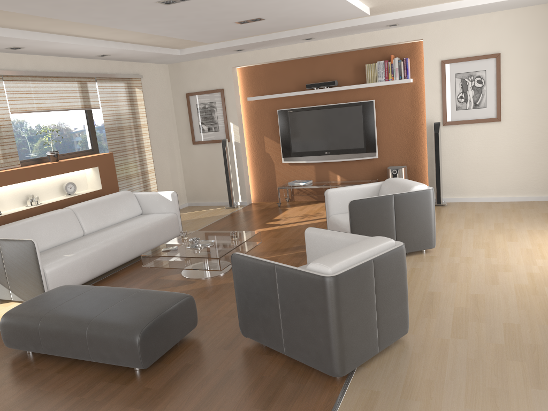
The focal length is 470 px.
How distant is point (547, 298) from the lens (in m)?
3.53

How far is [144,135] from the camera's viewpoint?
299 inches

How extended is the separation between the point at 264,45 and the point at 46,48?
303cm

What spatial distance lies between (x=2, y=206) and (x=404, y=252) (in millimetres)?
4709

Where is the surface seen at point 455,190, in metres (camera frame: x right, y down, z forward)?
(2.60, -0.22, 6.82)

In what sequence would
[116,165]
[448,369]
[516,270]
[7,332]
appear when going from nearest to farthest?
[448,369] < [7,332] < [516,270] < [116,165]

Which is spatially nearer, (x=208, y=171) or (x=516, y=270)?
(x=516, y=270)

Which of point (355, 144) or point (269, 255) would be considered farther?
point (355, 144)

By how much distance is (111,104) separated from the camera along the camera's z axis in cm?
692

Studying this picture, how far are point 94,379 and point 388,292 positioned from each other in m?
1.95

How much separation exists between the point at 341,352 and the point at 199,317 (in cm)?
152

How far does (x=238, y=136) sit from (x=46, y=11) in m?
4.42

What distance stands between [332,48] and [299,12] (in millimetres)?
2314

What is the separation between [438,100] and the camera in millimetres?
6640

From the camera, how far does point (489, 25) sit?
20.3 ft

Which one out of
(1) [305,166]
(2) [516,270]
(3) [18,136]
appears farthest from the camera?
(1) [305,166]

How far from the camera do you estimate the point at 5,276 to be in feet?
14.7

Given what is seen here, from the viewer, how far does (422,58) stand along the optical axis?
6.83 meters

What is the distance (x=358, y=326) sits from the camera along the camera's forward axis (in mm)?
2751

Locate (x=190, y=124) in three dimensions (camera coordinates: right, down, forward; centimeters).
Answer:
(-146, -141, 827)

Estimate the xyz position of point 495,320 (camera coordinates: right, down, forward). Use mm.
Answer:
(1533, 793, 3280)

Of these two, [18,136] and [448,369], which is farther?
[18,136]

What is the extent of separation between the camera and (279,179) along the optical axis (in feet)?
26.7
